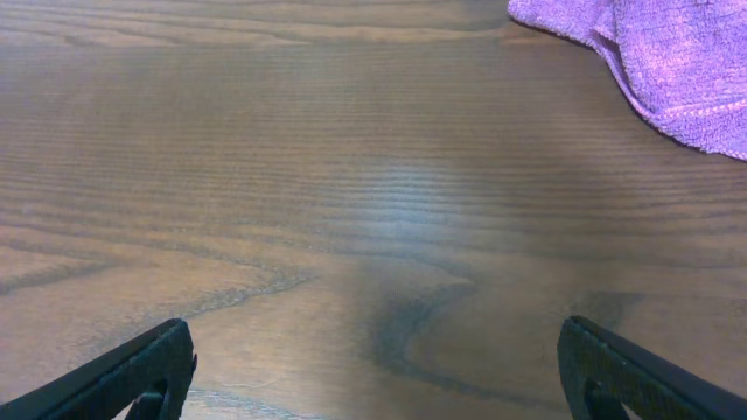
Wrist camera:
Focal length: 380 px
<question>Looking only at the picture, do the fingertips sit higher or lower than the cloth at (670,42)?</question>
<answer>lower</answer>
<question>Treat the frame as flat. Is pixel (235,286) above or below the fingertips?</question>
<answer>above</answer>
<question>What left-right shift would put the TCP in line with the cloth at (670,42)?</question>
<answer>16.1 cm right</answer>
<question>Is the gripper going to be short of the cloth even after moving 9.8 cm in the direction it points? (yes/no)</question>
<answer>yes</answer>
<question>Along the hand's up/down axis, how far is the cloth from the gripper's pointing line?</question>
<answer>6.9 cm up</answer>
